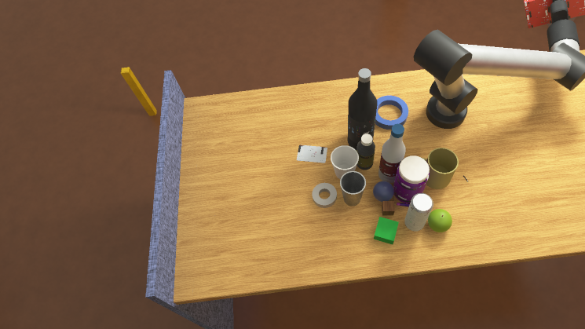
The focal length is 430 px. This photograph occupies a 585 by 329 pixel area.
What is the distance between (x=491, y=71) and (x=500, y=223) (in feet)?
1.316

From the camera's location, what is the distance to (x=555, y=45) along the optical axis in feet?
3.769

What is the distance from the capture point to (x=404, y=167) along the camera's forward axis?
107.1 cm

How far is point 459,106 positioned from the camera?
1.170 m

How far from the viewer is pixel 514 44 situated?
2277mm

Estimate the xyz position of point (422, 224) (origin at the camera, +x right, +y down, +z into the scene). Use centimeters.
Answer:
(33.6, 15.6, 108.9)

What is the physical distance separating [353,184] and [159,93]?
5.043 ft

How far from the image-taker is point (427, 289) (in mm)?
1712

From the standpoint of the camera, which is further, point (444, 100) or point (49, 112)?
point (49, 112)

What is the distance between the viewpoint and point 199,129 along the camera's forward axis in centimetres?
135.9

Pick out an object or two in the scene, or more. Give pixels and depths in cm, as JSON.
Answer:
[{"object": "cube", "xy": [388, 208], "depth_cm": 113.4}, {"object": "can", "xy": [418, 211], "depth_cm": 101.4}, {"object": "jar", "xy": [411, 178], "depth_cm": 105.5}, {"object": "block", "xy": [385, 230], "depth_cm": 110.6}]

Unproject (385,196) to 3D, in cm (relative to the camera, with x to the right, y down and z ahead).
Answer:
(25.0, 8.6, 113.5)

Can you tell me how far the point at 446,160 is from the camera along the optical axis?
1.171 meters

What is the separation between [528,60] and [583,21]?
67.99 inches

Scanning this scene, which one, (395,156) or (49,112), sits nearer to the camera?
(395,156)

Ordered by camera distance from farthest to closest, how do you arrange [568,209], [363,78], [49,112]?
[49,112] → [568,209] → [363,78]

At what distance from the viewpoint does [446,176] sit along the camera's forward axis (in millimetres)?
1109

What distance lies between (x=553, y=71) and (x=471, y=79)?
0.960ft
